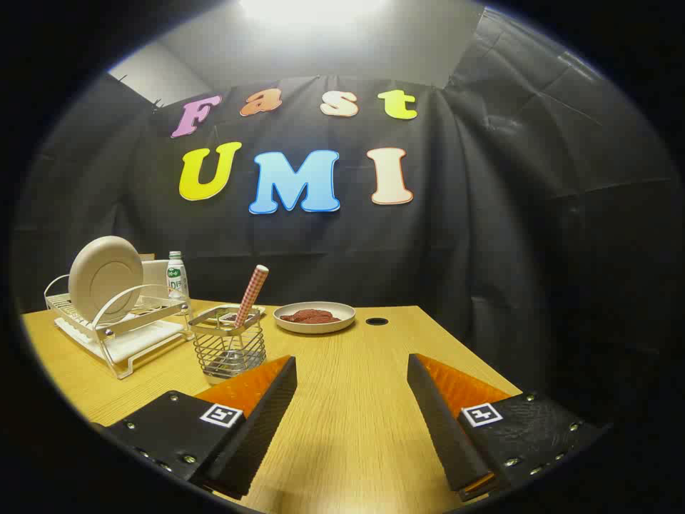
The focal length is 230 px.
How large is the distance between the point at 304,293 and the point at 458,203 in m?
0.72

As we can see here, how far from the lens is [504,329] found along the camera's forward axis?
0.60 meters

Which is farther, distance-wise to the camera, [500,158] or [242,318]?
[500,158]

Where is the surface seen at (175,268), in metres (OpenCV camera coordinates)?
(-0.459, 0.031, 0.522)

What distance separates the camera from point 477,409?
0.200 feet

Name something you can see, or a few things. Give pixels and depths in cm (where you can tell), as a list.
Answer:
- wire mesh basket (229, 349)
- pale round plate (105, 277)
- wooden table (352, 400): 19.8 cm
- white wire dish rack (130, 336)
- spoon (250, 295): 23.5 cm
- small bottle (177, 275): 52.5 cm

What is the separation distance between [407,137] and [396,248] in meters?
0.60

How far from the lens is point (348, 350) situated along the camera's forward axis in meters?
0.34

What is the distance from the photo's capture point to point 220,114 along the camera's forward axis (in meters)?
0.92

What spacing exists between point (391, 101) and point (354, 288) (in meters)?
1.09

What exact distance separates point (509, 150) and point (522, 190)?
0.18 m

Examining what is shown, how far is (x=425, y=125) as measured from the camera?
895 mm

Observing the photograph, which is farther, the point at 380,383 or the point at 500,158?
the point at 500,158

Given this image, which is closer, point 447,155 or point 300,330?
point 300,330

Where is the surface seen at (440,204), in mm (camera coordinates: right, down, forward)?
(388, -244, 856)

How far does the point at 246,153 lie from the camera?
890 millimetres

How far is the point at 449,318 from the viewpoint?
2.567ft

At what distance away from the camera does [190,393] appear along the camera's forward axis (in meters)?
0.17
